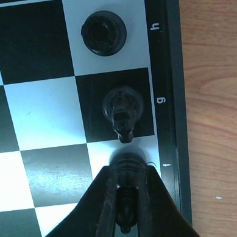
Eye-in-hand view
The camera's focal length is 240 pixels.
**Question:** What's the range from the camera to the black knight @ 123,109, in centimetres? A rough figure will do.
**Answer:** 8 centimetres

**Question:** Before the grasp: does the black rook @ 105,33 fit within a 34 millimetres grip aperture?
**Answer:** yes

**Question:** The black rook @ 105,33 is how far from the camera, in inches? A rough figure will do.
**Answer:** 4 inches

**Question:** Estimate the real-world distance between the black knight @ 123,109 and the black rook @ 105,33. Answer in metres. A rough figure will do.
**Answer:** 0.03 metres

